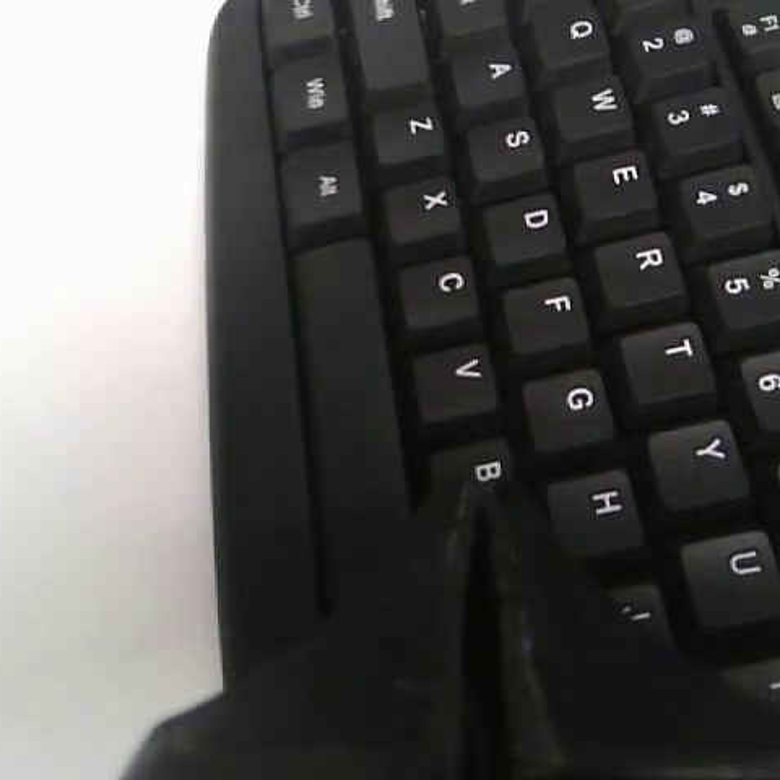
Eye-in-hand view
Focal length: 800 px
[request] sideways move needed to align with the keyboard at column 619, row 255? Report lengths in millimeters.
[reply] Right 28mm
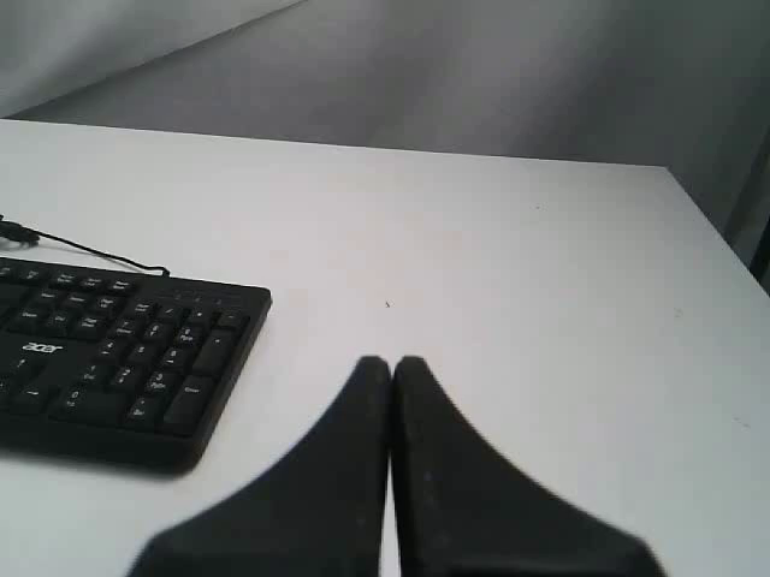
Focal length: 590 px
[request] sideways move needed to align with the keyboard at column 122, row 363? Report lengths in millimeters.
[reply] Left 150mm
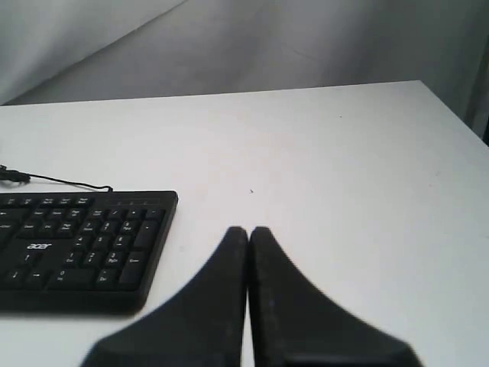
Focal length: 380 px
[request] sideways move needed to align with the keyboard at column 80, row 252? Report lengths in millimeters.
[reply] Left 147mm
